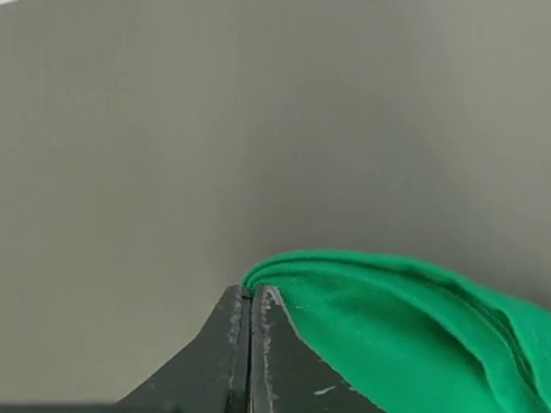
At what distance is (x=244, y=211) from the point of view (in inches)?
12.25

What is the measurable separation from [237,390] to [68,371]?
26.9cm

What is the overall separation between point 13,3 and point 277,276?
234mm

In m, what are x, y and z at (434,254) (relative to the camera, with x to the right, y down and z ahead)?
(0.073, 0.022, 0.286)

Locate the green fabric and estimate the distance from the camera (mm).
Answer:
(412, 333), 274 mm

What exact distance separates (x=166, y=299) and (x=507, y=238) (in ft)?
0.553

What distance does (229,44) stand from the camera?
1.068 feet

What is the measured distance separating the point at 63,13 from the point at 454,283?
0.265m

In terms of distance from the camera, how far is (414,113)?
29.7 cm

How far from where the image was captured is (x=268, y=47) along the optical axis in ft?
1.050

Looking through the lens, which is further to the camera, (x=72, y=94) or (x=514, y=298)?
(x=72, y=94)

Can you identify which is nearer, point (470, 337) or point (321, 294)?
point (470, 337)

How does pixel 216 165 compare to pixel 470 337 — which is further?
pixel 216 165

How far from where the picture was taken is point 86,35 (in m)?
0.349

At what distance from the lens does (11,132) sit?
1.157ft

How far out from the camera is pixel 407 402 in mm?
273

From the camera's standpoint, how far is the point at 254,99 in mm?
318

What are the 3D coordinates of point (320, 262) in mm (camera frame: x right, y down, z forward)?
(21, 26, 289)
